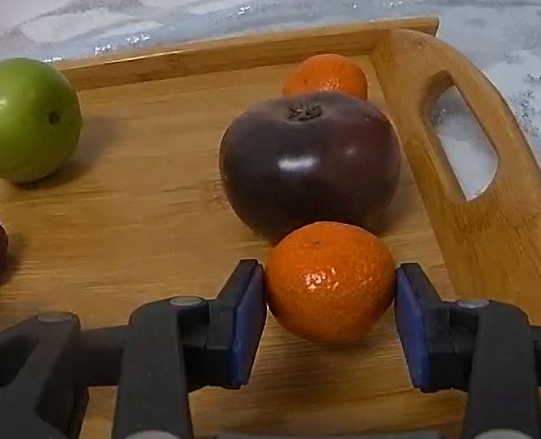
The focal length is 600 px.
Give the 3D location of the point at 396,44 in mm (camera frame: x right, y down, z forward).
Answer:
(69, -95, 317)

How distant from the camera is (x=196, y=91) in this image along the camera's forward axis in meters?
0.330

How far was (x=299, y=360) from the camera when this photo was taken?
183 millimetres

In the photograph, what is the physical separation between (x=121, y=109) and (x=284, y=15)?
0.555ft

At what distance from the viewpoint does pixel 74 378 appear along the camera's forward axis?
0.088 metres

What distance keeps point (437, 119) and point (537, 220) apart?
0.384 ft

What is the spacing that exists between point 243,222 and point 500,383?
173mm

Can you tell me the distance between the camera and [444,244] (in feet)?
0.696

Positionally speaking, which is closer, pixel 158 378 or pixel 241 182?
pixel 158 378

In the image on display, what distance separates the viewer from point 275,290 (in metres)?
0.143

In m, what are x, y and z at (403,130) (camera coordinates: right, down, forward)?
(0.061, -0.041, 0.272)

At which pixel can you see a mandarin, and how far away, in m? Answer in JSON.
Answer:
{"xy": [328, 281], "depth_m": 0.137}

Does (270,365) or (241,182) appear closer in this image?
(270,365)

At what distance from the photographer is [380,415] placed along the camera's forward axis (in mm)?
146

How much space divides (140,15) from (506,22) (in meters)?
0.335

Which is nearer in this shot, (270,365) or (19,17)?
(270,365)

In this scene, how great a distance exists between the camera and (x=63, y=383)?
3.23 inches

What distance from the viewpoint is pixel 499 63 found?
1.112ft
